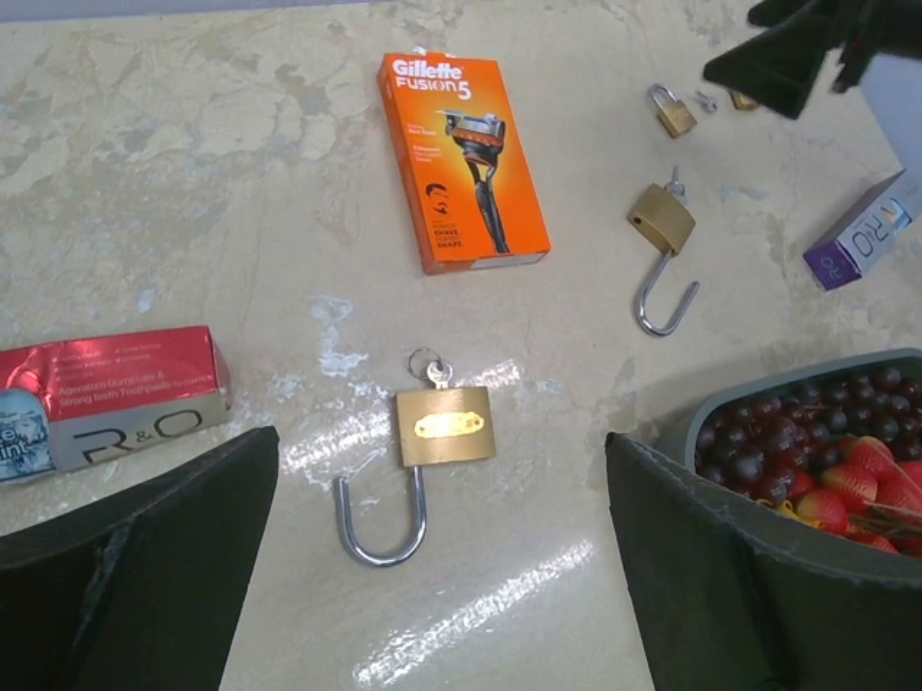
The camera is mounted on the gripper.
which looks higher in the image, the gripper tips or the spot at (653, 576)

the gripper tips

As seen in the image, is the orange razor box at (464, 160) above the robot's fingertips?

yes

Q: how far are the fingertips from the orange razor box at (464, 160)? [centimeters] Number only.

33.3

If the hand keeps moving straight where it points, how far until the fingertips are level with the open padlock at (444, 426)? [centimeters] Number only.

13.3

